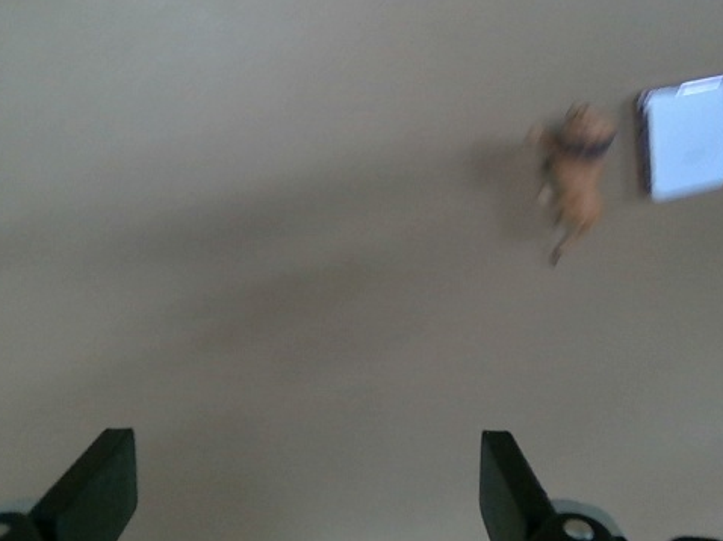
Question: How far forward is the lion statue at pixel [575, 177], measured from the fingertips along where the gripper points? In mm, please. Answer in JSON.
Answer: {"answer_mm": 309}

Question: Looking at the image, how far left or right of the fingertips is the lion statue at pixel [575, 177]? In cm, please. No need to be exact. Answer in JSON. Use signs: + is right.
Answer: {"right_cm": 19}

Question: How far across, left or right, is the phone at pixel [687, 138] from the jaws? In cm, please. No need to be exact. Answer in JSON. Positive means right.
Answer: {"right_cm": 28}

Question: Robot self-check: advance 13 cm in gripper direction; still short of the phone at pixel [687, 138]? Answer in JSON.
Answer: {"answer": true}

